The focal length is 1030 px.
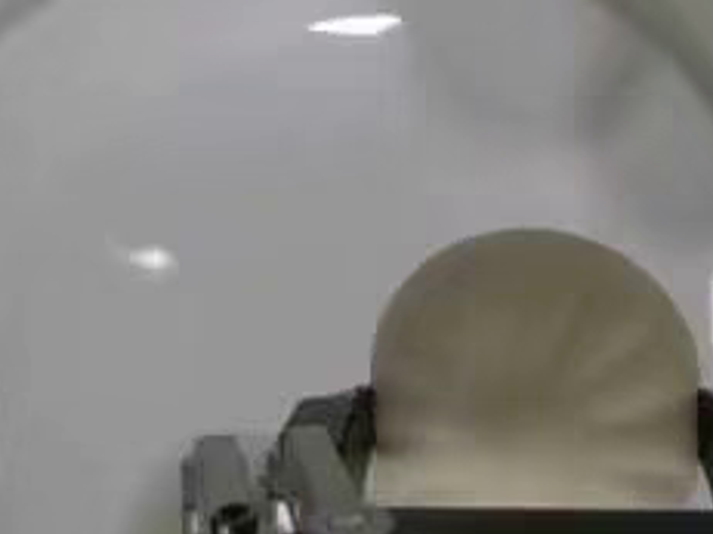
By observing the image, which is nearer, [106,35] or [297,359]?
[106,35]

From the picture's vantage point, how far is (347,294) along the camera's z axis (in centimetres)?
35.0

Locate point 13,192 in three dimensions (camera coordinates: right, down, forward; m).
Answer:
(-0.106, -0.024, 0.337)

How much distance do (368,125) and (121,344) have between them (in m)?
0.11

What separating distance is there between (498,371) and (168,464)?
17.7cm

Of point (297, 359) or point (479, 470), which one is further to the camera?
point (297, 359)

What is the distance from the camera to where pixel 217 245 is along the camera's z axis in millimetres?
348

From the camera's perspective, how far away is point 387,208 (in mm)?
344

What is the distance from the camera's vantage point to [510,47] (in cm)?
32.2

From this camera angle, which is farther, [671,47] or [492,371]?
[671,47]

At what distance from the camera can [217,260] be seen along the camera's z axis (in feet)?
1.14

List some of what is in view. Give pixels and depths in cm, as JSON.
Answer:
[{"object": "plate", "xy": [103, 189], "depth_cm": 34.2}]

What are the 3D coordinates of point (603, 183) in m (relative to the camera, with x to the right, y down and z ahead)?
(0.083, -0.028, 0.336)

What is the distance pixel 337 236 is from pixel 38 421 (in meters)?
0.12

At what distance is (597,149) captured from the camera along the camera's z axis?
0.33m

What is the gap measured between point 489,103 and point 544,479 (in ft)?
0.49

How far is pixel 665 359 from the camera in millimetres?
222

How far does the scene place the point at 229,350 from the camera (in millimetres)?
355
